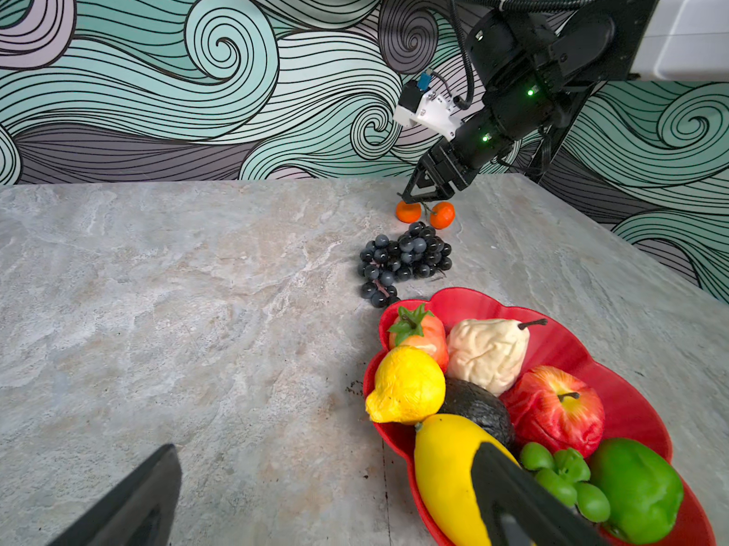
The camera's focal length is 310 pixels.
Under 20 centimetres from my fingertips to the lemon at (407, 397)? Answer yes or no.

yes

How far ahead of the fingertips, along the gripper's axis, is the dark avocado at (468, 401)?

11.6 centimetres

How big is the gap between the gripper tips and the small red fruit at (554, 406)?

23.5 centimetres

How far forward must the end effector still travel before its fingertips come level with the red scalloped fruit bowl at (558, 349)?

19.4 centimetres

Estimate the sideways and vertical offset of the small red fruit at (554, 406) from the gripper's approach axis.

right by 17.8 centimetres, then down by 10.7 centimetres

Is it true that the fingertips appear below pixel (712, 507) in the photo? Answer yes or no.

no

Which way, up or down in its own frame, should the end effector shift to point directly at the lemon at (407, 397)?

down

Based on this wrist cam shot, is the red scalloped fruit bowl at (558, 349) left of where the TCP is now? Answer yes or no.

no

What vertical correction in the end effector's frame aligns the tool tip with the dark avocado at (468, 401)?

down by 10.8 centimetres

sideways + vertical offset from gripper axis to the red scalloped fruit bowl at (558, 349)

right by 24.2 centimetres, then down by 12.3 centimetres

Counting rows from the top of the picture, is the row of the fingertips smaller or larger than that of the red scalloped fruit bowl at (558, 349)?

larger

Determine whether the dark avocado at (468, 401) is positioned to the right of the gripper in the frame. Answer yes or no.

yes

